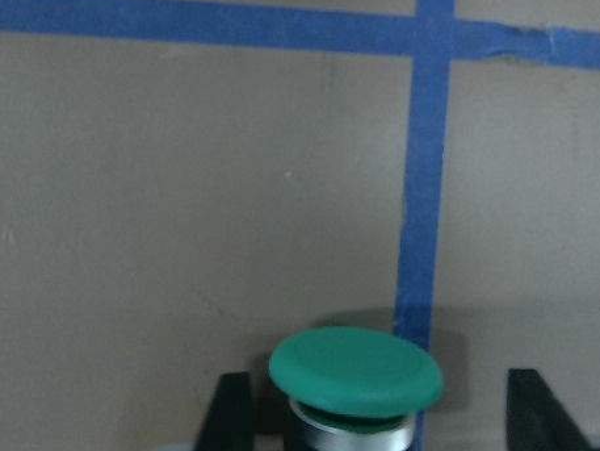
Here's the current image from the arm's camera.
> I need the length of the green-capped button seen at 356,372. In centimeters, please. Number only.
3.7
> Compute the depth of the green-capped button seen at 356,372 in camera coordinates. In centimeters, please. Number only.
12.9
